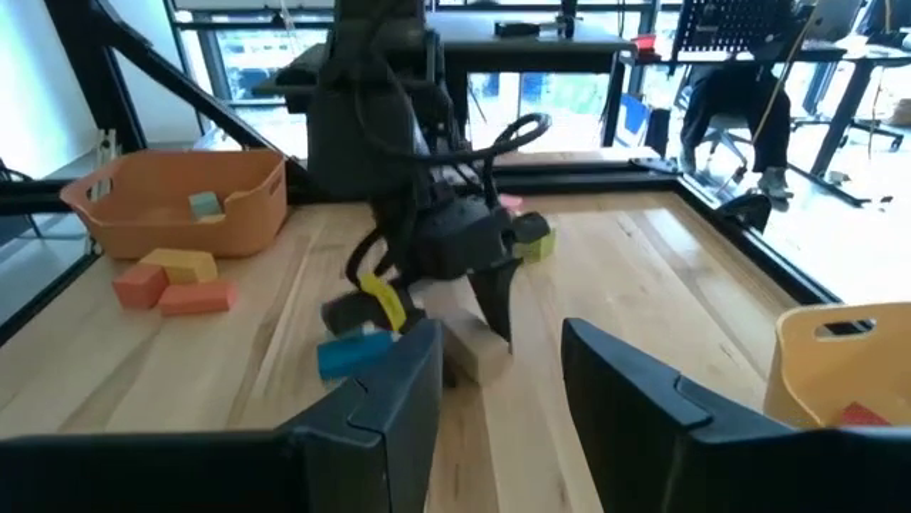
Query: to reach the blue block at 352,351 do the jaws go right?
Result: no
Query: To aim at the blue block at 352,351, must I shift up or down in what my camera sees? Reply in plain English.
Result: Down, in the camera frame.
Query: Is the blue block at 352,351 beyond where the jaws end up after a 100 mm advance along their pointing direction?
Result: yes
